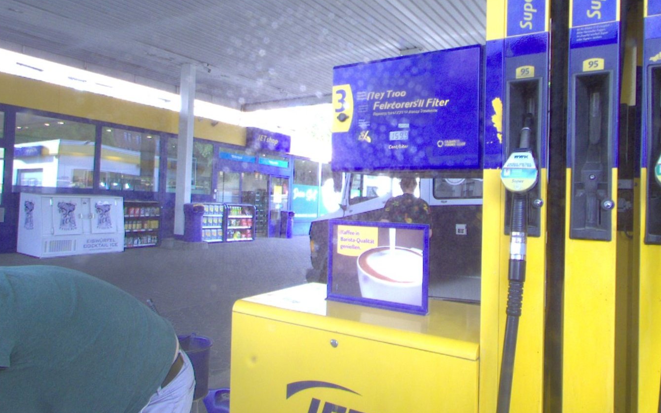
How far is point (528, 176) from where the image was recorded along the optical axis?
3.57 ft

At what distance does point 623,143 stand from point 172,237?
42.6 ft

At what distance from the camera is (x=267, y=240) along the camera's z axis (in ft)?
51.2

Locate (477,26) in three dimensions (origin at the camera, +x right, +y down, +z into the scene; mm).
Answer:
(360, -427, 1174)

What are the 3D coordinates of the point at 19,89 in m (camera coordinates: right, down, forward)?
(-6.30, -2.29, 9.58)

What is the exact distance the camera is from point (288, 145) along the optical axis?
1673cm

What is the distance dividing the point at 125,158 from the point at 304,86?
711 cm

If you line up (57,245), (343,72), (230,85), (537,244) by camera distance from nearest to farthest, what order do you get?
(343,72), (537,244), (57,245), (230,85)

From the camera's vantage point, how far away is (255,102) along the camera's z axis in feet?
56.0

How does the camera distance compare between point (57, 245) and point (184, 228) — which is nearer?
point (57, 245)

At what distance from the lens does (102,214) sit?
408 inches

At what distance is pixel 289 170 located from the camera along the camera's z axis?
57.1 ft

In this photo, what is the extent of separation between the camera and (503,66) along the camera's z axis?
139 cm

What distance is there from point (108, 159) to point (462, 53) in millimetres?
17119

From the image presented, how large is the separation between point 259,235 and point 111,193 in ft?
22.3

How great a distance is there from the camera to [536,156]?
1.17 metres

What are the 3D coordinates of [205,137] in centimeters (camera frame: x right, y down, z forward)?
(-363, -193, 1380)

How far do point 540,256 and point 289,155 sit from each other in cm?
1318

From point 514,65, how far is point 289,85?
1332 centimetres

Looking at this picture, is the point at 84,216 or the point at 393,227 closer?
the point at 393,227

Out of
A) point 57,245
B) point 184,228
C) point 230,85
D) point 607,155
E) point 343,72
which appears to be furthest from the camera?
point 230,85

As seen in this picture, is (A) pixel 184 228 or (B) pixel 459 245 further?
(A) pixel 184 228

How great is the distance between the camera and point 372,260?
18.6ft
